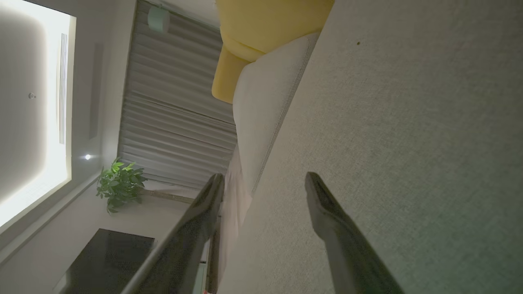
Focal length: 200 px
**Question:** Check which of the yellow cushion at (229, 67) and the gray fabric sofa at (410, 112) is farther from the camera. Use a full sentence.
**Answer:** Of the two, the yellow cushion at (229, 67) and the gray fabric sofa at (410, 112), the farther is the yellow cushion.

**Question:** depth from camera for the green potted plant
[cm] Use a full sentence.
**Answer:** The distance between the lens and the green potted plant is 306.5 centimetres.

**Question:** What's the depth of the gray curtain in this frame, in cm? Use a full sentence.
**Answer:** Seen from the camera, the gray curtain lies at a depth of 370.1 centimetres.

